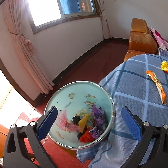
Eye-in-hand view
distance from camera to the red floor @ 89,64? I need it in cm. 150.6 centimetres or so.
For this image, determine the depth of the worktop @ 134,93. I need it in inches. It's 7.7 inches away.
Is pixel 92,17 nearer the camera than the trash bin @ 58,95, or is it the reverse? Closer: the trash bin @ 58,95
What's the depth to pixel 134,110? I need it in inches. Maybe 6.4 inches.
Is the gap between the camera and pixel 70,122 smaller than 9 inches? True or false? False.
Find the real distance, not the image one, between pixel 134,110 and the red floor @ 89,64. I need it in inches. Roughly 55.6 inches.
